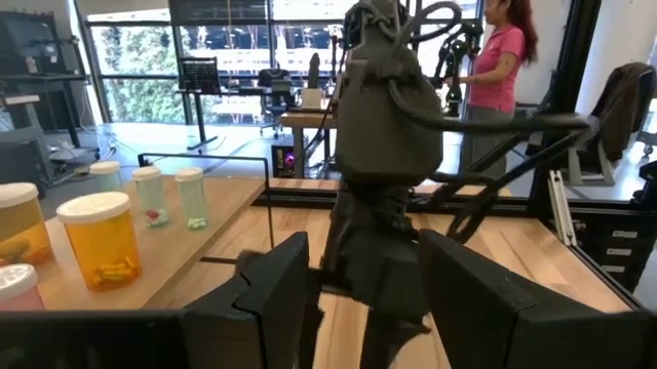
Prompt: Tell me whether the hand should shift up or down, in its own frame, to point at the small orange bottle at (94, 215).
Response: down

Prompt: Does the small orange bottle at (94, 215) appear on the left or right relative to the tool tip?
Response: left

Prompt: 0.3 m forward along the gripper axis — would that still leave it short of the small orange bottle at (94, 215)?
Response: no

